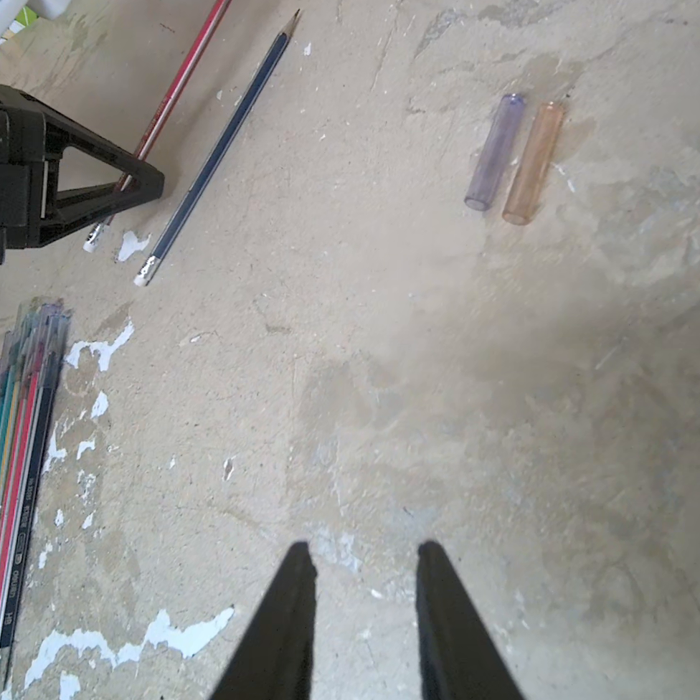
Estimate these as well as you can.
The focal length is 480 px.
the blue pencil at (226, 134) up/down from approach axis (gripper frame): 38 millimeters up.
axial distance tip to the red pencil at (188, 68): 304 millimeters.
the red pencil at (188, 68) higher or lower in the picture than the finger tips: Higher.
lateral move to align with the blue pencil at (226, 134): 85 millimeters to the left.
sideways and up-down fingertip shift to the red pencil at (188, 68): 123 millimeters to the left / 70 millimeters up.
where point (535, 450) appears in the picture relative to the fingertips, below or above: Above.
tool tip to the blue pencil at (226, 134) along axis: 243 millimeters.
